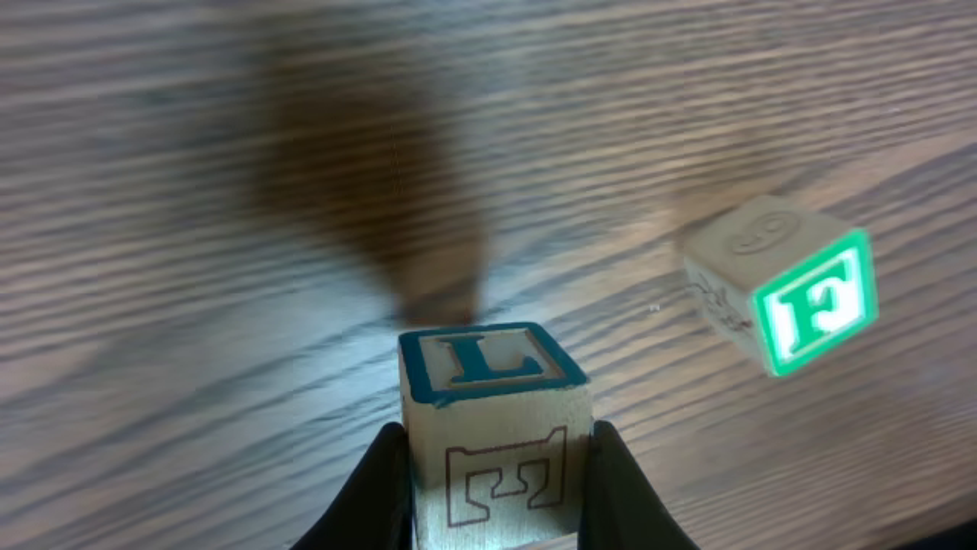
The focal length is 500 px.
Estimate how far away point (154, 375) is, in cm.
11.6
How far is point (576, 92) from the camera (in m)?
0.11
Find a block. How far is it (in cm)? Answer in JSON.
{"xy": [493, 384], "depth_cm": 8.1}
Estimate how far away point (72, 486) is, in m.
0.12
